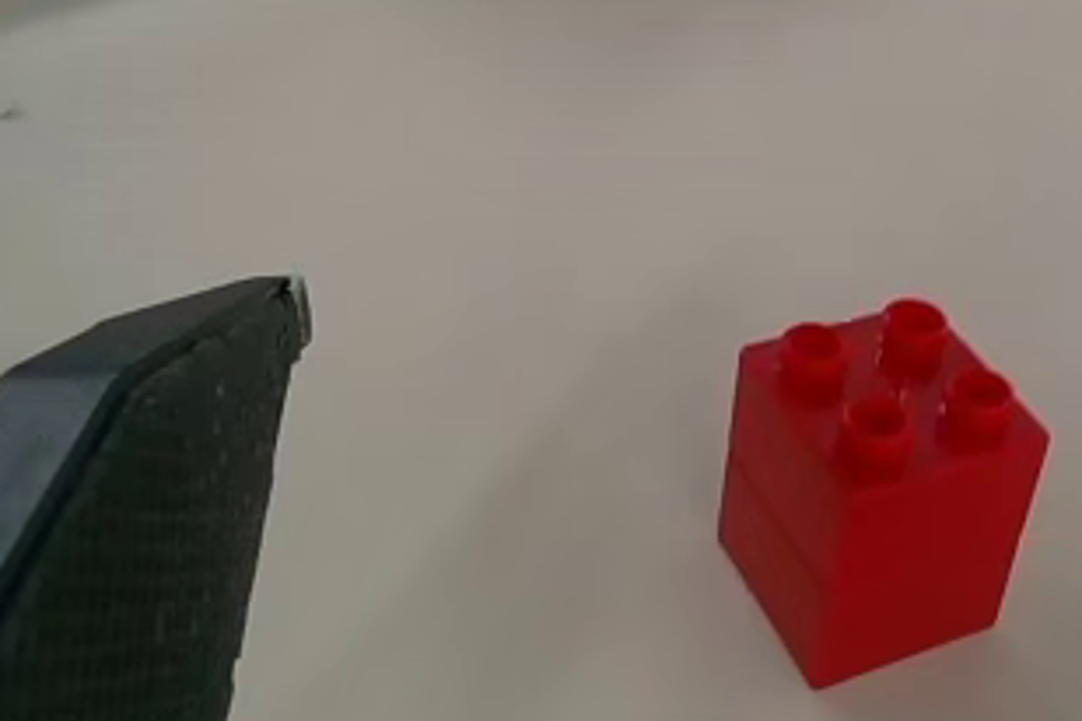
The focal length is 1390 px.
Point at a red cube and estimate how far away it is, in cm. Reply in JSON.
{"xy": [880, 491], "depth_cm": 17.3}
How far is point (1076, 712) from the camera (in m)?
0.193
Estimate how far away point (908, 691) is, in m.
0.194
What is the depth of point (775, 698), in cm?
19.2
